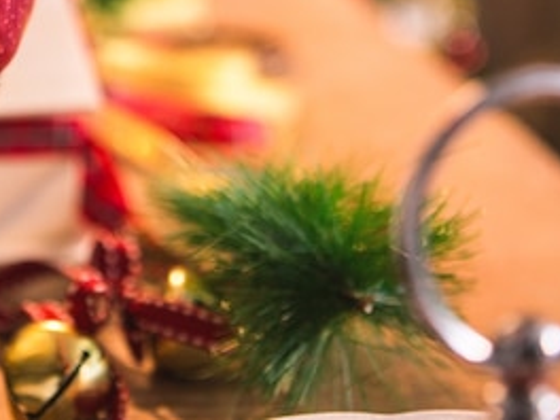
the christmas ornament at (304, 272) width:
84 mm
the red ribbon at (88, 300)–the christmas ornament at (304, 272) distance:
63 mm
